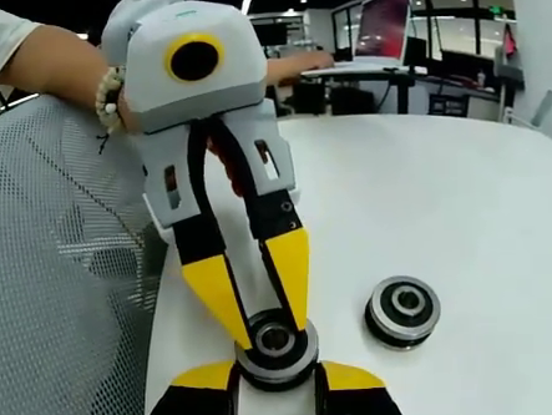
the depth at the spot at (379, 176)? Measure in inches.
It's 11.1 inches away.
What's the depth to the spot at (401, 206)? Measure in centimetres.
Roughly 23.0 centimetres.
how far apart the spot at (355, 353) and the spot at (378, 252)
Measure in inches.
Best guess: 3.3 inches.
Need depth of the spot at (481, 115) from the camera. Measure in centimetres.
Approximately 154.4 centimetres.
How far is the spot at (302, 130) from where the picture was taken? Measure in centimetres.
Roughly 45.0 centimetres.
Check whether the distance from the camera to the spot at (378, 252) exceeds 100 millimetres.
yes
